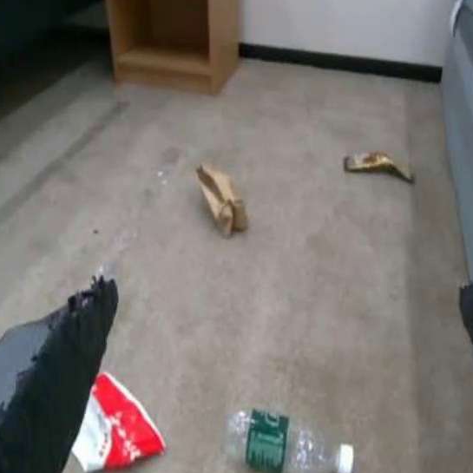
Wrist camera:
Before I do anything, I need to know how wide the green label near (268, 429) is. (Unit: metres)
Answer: Approx. 0.053 metres
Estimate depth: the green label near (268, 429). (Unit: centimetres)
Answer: Approx. 58.3 centimetres
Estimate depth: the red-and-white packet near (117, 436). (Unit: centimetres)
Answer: Approx. 59.9 centimetres
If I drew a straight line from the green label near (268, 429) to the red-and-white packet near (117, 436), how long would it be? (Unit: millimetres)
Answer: Approx. 215 millimetres
